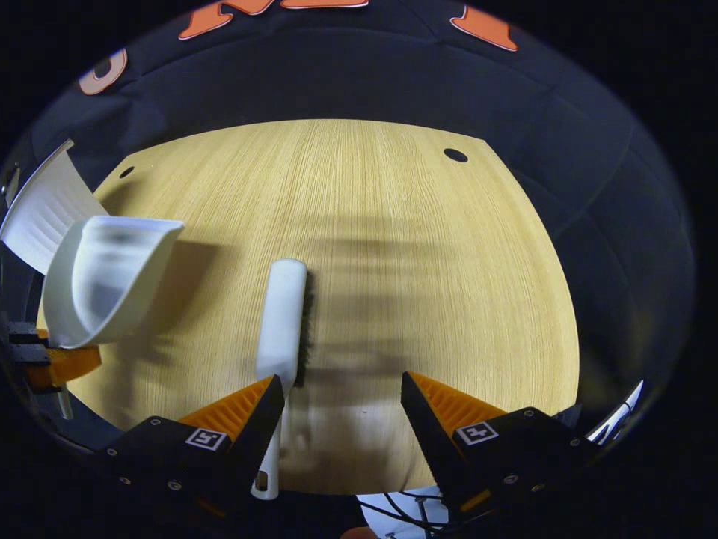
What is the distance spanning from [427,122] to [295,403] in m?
0.597

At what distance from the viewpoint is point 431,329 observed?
0.221 metres

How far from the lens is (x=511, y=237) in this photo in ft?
0.953

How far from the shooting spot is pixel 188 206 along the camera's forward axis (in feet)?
0.910

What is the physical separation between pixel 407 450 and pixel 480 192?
400 millimetres

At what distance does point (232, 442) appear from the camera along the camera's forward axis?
6.3cm

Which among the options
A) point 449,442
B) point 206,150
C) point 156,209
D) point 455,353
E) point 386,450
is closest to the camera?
point 449,442

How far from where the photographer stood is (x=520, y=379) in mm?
196

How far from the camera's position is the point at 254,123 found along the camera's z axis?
412 millimetres

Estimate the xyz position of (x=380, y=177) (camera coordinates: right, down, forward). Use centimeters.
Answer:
(3.4, -15.3, 32.7)

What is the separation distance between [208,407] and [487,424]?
135mm

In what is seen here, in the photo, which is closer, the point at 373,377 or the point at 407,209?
the point at 373,377

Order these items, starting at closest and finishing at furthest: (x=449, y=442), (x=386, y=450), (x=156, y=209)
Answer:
(x=449, y=442) < (x=386, y=450) < (x=156, y=209)

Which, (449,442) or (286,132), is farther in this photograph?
(286,132)

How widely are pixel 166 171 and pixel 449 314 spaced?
1.827 feet

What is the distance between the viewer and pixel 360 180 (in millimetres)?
319

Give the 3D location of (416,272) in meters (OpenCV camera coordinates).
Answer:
(0.062, 0.003, 0.252)

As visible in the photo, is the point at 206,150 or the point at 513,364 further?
the point at 206,150

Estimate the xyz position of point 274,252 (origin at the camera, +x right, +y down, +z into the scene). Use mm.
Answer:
(-92, -21, 250)

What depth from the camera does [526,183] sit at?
17.61 inches

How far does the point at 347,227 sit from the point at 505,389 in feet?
0.908

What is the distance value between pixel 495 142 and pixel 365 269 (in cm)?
50.0

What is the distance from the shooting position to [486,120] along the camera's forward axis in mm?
372
